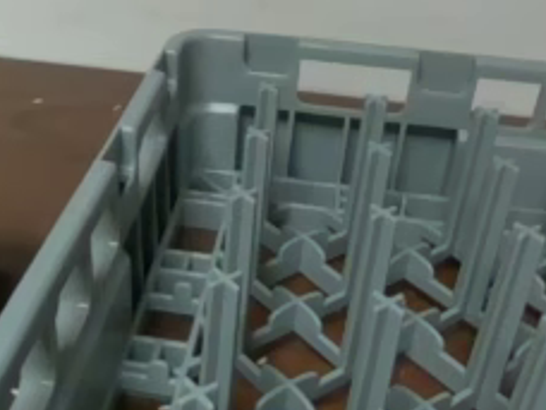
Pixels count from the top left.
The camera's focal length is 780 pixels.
Can you tell how far pixel (381, 159) is from the camera?
=> 398 mm
Can you tell how far pixel (63, 29) is from the camera?
=> 614 mm
What is the distance between the camera and pixel (499, 346)?
=> 318 mm
Tell me the distance between the camera and pixel (49, 101).
=> 565 mm
Pixel (322, 380) is how far from the camera?
=> 328 mm
